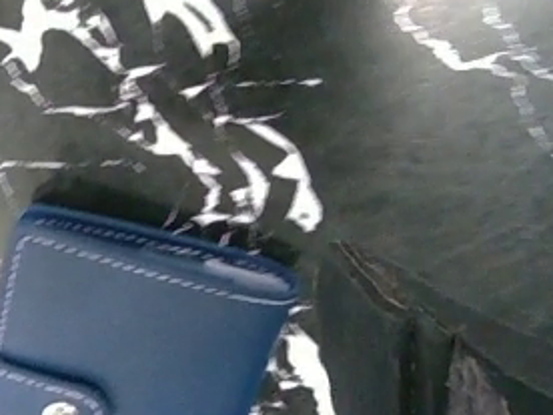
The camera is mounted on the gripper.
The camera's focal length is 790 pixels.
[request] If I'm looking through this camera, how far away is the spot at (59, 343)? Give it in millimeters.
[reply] Around 203 mm.
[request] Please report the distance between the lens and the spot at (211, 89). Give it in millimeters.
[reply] Around 194 mm.
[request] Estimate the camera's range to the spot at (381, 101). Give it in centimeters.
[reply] Around 19.7 cm.
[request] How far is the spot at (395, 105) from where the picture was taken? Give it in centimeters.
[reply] Around 19.7 cm.
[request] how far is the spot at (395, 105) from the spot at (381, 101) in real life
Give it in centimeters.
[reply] Around 0.4 cm.
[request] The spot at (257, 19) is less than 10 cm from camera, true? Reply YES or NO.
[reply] NO.
